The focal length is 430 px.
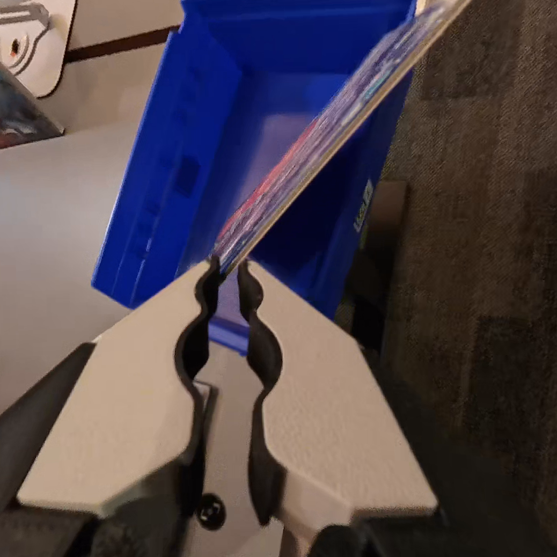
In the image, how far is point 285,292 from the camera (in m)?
0.115

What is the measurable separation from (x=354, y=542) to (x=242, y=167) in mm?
434

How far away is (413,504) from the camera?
6.5 centimetres

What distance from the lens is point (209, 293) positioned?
0.118 meters

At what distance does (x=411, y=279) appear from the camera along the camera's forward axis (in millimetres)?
1075

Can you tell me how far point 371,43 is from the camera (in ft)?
1.253

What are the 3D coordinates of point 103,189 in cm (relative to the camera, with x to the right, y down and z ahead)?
(-22.8, -11.5, 54.1)

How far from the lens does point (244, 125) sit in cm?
47.1

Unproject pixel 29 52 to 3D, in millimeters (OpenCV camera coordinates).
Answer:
(-385, -346, 641)

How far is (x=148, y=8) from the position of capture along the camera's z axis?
566 millimetres

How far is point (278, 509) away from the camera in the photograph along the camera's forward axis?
0.073 metres

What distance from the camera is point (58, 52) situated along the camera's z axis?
2.034 feet

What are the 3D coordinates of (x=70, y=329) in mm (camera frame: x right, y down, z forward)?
(-268, 65, 521)
